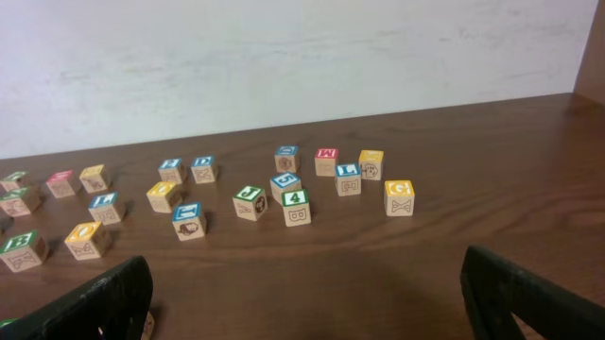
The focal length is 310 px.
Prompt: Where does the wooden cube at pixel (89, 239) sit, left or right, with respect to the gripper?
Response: Left

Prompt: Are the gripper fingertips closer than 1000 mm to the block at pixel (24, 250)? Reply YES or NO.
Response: YES

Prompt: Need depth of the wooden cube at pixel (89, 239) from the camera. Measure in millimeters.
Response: About 338 mm

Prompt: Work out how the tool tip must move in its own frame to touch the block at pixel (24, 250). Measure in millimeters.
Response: 308 mm to the left, then 153 mm down, then 196 mm forward

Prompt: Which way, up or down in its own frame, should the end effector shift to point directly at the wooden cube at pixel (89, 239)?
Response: Down

